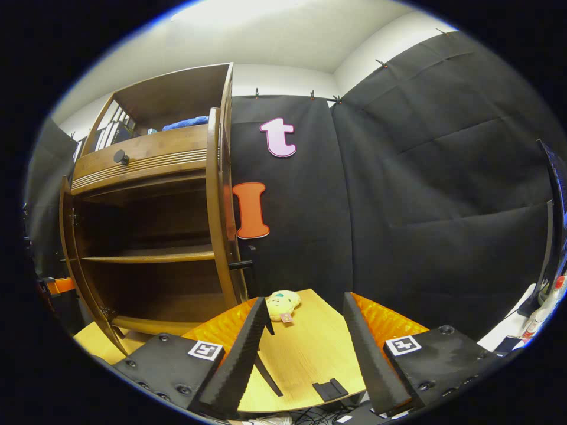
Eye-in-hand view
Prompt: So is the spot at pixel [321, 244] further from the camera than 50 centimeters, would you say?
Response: Yes

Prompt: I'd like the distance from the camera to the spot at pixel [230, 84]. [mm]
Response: 612 millimeters

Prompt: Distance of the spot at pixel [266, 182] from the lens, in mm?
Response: 1068 millimeters

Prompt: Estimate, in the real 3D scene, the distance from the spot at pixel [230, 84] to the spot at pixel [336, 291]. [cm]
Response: 136.6 centimeters

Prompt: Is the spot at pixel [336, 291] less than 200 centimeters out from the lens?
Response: Yes

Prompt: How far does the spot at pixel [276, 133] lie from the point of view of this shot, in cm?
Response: 109.6 centimeters

